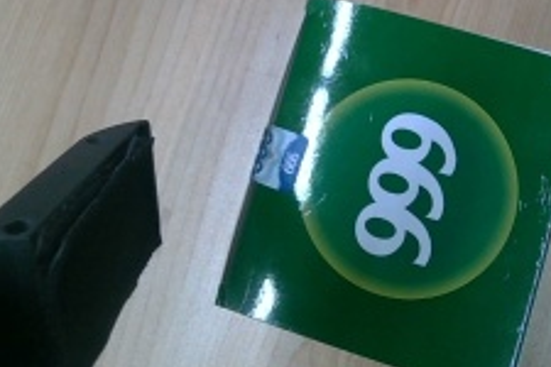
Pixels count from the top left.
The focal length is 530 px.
(1) To grasp the untouched green box, what opening width is needed? Answer in cm. A rough figure will do. Leave out the unit.
Solution: 7
(2) From the camera, how far is the untouched green box? Answer in cm. A rough figure will do. Leave out the unit.
Solution: 13
